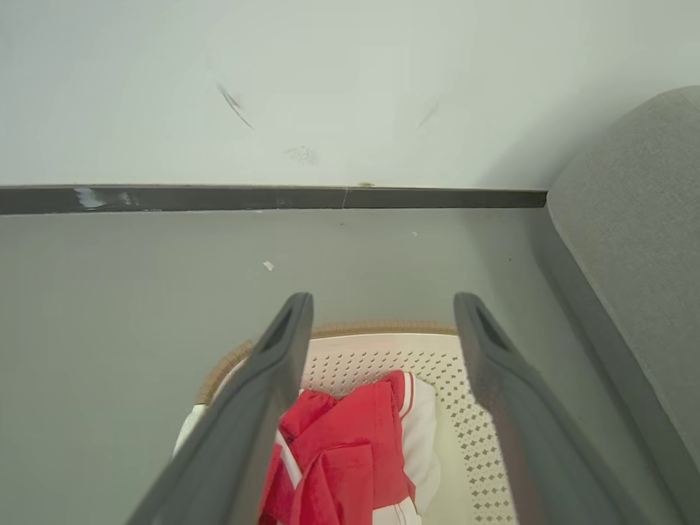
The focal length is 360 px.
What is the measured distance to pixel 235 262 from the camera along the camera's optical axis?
0.519 meters

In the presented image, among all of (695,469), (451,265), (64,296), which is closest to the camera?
(695,469)

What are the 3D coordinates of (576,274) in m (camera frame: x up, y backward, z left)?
(-0.018, -0.501, -0.346)

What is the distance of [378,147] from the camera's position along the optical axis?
20.68 inches

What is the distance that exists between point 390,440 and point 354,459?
1.57 inches

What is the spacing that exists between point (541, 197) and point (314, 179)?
18.78 inches

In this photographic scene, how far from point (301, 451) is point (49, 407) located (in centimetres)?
26.9

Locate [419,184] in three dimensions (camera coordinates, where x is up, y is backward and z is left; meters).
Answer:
(0.135, -0.609, -0.122)

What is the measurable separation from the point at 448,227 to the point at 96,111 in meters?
0.523

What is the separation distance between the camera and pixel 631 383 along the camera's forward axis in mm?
409

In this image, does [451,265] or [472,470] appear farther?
[451,265]

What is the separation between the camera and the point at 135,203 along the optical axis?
52.6 centimetres

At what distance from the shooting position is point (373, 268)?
1.822ft

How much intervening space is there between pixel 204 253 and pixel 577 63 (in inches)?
22.61

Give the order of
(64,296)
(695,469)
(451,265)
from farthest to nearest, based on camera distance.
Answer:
(451,265) > (64,296) > (695,469)

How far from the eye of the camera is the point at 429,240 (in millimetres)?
616

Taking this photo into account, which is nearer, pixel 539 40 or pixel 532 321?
pixel 539 40

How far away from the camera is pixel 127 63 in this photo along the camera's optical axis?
38.2 centimetres

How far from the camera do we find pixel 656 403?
36.8 centimetres

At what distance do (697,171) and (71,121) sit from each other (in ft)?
2.255

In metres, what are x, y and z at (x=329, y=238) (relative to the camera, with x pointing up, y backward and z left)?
(0.038, -0.577, 0.030)

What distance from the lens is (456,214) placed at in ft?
2.210
